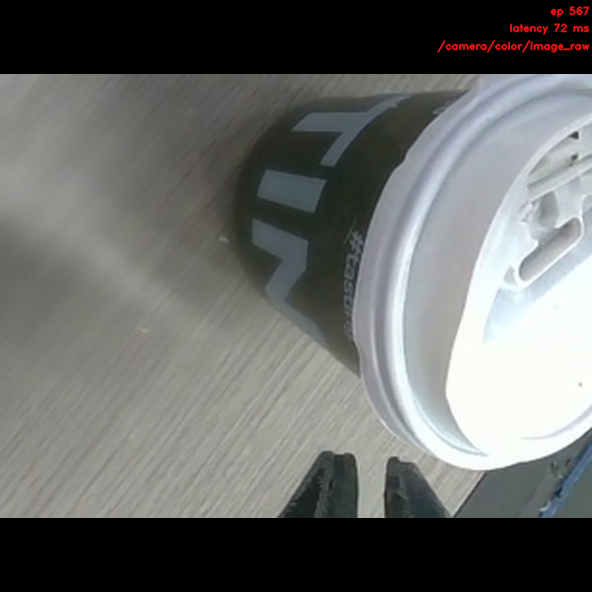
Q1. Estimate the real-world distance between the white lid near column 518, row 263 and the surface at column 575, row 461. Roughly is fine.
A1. ~25 centimetres

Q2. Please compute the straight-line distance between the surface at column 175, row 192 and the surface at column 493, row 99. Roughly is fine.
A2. Just about 10 centimetres.

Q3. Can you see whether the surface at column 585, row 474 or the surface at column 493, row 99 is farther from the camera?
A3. The surface at column 585, row 474 is further.

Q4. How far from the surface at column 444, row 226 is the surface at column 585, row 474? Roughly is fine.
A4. Estimated: 28 centimetres.

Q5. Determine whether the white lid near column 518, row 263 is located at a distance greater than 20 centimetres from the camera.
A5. no

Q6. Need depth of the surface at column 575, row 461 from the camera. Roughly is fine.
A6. Estimated at 36 centimetres.

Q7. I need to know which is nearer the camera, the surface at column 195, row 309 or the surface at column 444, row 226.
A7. I'd say the surface at column 444, row 226.

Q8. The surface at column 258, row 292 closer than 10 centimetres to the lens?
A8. no

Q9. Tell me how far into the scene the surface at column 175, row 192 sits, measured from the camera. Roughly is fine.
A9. Estimated at 21 centimetres.

